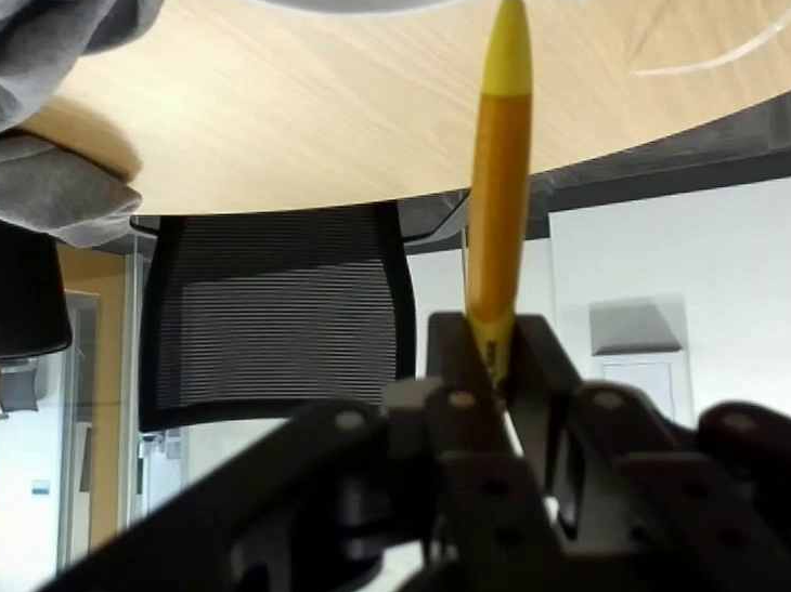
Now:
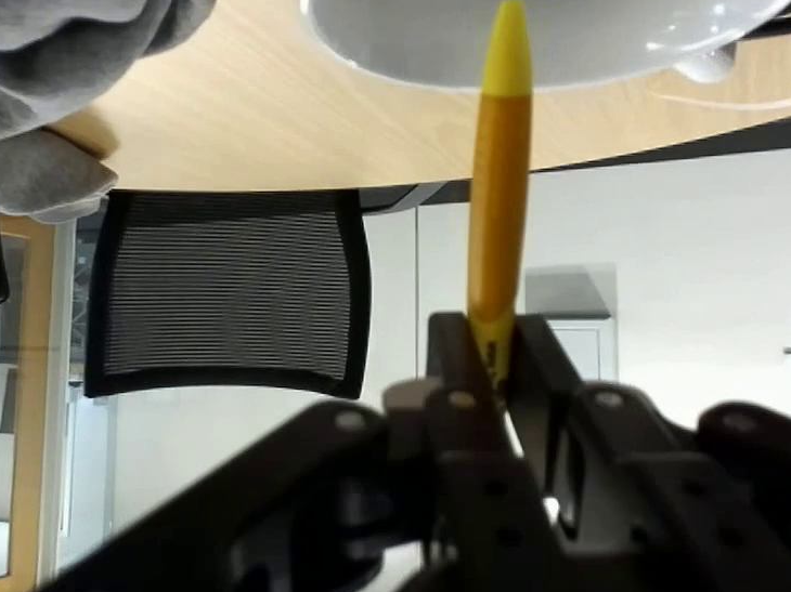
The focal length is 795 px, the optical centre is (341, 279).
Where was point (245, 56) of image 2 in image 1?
[232, 60]
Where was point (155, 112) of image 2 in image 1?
[171, 129]
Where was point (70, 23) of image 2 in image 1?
[29, 2]
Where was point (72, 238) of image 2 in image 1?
[140, 295]
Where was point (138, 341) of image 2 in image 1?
[188, 375]
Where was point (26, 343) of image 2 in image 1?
[99, 399]
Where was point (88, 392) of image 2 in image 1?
[143, 428]
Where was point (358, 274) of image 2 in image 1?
[402, 302]
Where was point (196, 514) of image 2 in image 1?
on the gripper
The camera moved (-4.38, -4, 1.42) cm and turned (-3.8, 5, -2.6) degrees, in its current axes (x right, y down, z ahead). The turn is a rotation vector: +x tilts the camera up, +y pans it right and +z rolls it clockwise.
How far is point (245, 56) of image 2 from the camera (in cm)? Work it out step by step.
Same point in image 1: (232, 60)
Lens distortion: small
With the camera's turn undone = (232, 60) rotated by (3.8, -5, 2.6) degrees = (169, -8)
Disparity in x = 169 - 245 = -76 px
Pixels from centre = 169 - 341 = -172 px
Depth = (focal length × move right - pixels from centre × move ahead) / disparity = (795 × (-4.38) - (-172) × 1.42) / (-76) = (-3482.1 - (-244.24)) / (-76) = -3237.86 / (-76) = 42.6 cm
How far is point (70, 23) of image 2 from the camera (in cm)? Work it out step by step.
Same point in image 1: (29, 2)
Lens distortion: small
With the camera's turn undone = (29, 2) rotated by (3.8, -5, 2.6) degrees = (-49, -88)
Disparity in x = -49 - 70 = -119 px
Pixels from centre = -49 - 341 = -390 px
Depth = (focal length × move right - pixels from centre × move ahead) / disparity = (795 × (-4.38) - (-390) × 1.42) / (-119) = (-3482.1 - (-553.8)) / (-119) = -2928.3 / (-119) = 24.6 cm
